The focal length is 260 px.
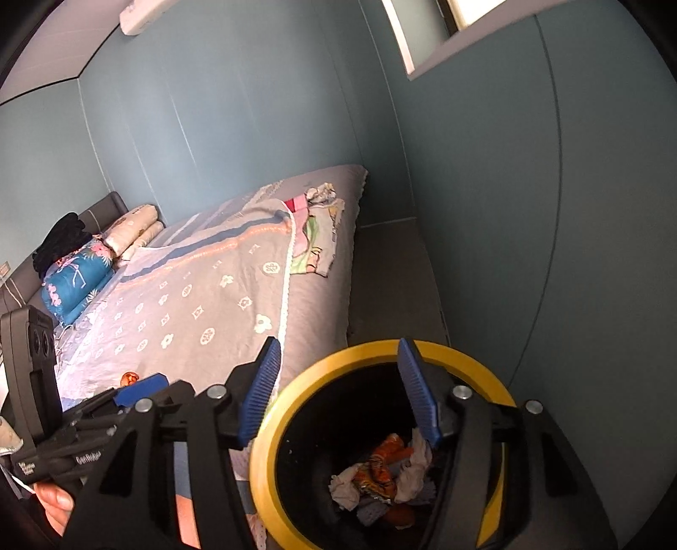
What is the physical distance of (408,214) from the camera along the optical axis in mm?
1708

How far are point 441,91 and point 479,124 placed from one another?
0.173m

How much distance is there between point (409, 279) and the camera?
122.2 centimetres

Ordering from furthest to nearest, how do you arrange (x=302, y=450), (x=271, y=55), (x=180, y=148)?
(x=180, y=148) > (x=271, y=55) > (x=302, y=450)

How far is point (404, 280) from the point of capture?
1229 millimetres

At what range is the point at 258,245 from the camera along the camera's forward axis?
711 mm

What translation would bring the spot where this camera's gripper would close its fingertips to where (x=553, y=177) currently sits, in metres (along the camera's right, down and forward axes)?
(0.167, -0.113, 0.014)

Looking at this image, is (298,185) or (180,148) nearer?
(298,185)

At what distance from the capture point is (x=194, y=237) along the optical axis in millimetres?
990

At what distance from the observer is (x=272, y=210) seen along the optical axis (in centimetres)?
88.9

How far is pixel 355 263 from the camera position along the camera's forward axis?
4.837ft

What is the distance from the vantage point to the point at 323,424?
0.985ft

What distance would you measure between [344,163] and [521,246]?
1489mm

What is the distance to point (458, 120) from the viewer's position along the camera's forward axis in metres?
0.342

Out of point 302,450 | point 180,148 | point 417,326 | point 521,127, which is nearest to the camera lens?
point 521,127

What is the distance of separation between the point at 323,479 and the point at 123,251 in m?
2.030

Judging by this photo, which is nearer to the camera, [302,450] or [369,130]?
[302,450]

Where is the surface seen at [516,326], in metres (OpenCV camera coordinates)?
(0.230, 0.068, 0.280)

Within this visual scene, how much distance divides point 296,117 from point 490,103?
4.897 feet

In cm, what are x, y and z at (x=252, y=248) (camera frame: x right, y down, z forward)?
(-25.1, -7.5, 71.2)

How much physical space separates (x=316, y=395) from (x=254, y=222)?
2.403ft

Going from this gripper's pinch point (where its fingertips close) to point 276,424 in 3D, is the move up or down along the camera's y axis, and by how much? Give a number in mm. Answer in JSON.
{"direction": "down", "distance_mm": 129}

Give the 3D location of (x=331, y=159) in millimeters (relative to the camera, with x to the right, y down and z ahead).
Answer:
(-60, -731, 1545)

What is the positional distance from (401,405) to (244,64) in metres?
1.888

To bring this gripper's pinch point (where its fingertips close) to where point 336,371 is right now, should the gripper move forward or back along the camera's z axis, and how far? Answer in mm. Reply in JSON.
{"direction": "forward", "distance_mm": 165}

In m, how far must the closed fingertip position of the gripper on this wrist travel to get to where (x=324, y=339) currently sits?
0.408

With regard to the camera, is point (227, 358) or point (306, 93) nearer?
point (227, 358)
